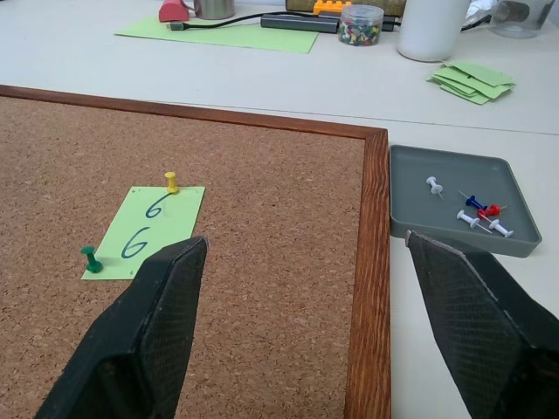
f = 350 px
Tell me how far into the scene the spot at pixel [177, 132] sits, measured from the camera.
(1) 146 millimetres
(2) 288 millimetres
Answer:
(2) 288 millimetres
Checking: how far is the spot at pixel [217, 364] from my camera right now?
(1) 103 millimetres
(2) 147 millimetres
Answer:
(2) 147 millimetres
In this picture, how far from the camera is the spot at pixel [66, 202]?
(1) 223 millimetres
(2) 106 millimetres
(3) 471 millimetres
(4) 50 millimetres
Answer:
(1) 223 millimetres
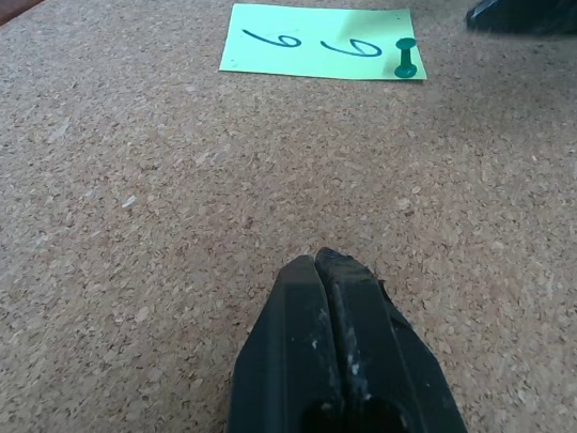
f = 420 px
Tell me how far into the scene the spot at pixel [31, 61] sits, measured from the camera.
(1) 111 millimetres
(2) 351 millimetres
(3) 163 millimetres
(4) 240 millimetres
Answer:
(3) 163 millimetres
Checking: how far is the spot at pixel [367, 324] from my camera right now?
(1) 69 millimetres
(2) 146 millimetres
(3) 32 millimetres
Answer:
(1) 69 millimetres
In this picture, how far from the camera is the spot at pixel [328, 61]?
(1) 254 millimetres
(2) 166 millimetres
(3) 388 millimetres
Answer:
(2) 166 millimetres
